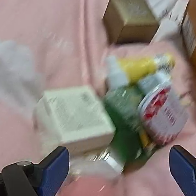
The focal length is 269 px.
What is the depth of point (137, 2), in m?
0.378
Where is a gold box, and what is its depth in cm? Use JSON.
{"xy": [130, 20], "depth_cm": 35.3}
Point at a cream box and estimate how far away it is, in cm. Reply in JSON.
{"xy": [74, 117], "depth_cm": 26.9}
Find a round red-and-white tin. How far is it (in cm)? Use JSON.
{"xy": [162, 113], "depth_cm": 27.6}
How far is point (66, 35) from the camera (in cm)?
33.7
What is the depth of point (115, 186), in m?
0.245
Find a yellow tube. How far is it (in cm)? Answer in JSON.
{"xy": [146, 65], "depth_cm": 32.5}
